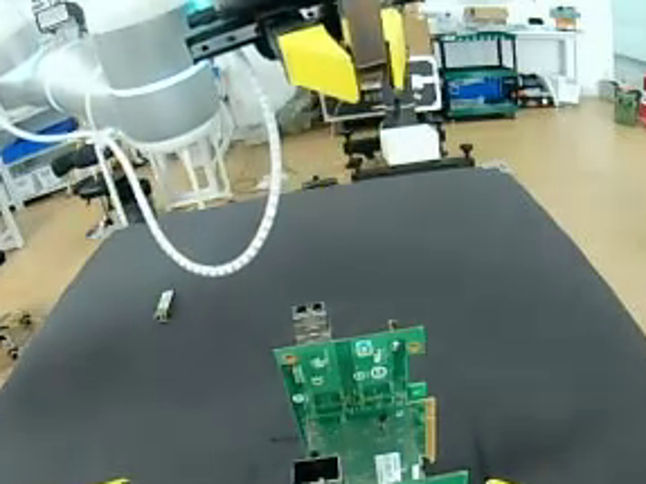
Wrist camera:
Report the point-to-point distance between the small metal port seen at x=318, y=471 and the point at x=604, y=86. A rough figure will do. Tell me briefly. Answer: 493 cm or so.
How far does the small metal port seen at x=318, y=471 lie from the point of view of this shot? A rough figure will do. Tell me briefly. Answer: Somewhere near 13 cm.
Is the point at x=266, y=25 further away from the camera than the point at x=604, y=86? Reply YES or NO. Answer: NO
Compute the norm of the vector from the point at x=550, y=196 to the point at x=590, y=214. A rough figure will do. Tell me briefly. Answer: approx 26 cm
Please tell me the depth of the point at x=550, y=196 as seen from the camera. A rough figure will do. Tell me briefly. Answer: Roughly 224 cm.
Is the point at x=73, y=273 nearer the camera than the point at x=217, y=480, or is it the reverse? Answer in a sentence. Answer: It looks like the point at x=217, y=480 is nearer.
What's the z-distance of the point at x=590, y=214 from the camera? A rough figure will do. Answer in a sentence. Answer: The camera is 203 cm from the point at x=590, y=214.
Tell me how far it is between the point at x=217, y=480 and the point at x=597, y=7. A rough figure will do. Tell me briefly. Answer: About 484 cm.
